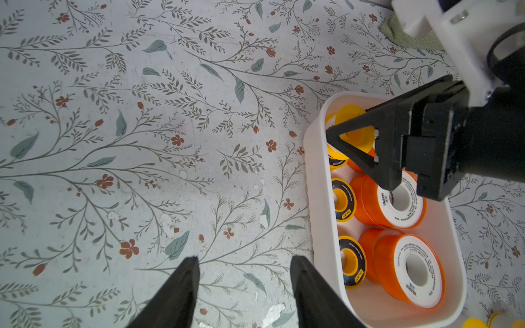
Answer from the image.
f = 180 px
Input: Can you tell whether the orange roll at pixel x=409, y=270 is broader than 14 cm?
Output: nope
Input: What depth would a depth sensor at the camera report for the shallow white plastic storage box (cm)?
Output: approx. 20.4 cm
